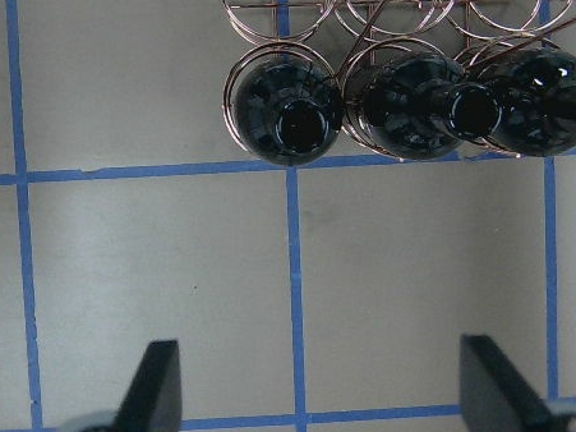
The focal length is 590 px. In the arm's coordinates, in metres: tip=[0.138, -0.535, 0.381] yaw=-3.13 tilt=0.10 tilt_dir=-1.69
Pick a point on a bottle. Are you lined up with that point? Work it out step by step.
Bottle: pixel (553, 101)
Where the gripper would land: (283, 208)
Gap right in the image ≈ 0.159 m
Gap up in the image ≈ 0.081 m
Image right, in the arm's axes = (cos(yaw), sin(yaw)) = (cos(-3.13), sin(-3.13)) = (-1.000, -0.012)
Image up, in the arm's axes = (-sin(yaw), cos(yaw)) = (0.012, -1.000)
Move = gap right × image right + gap up × image up = 0.159 × (-1.000, -0.012) + 0.081 × (0.012, -1.000) = (-0.158, -0.083) m
New position = tip + move = (0.138, -0.535) + (-0.158, -0.083) = (-0.020, -0.618) m
Length of the move = √((-0.158)² + (-0.083)²) = 0.178 m
Lined up (within 0.02 m)? 0.178 ≥ 0.02, so no
